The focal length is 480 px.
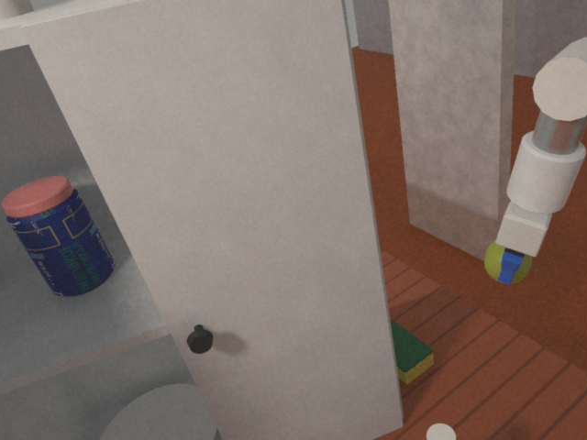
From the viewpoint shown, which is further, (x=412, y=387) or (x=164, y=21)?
(x=412, y=387)

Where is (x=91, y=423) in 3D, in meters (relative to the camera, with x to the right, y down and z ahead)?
(-0.350, 0.355, 0.856)

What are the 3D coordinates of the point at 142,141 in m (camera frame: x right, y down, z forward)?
(-0.130, -0.068, 0.424)

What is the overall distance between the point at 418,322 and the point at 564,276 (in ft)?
4.04

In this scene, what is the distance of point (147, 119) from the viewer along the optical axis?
41.6cm

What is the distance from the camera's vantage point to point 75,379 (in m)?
0.83

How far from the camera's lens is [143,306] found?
0.58 m

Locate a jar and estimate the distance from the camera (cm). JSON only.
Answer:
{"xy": [59, 236], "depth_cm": 57.7}

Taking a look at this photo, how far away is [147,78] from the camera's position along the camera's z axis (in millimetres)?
401

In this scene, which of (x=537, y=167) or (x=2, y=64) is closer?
(x=537, y=167)

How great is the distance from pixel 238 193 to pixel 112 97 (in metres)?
0.14

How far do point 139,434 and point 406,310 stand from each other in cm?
52.5

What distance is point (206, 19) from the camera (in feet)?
1.28

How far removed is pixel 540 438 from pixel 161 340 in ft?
2.02

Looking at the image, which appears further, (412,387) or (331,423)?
(412,387)

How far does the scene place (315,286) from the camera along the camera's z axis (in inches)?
21.64

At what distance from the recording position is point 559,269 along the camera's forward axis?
184.8cm

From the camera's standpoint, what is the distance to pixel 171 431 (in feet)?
2.62
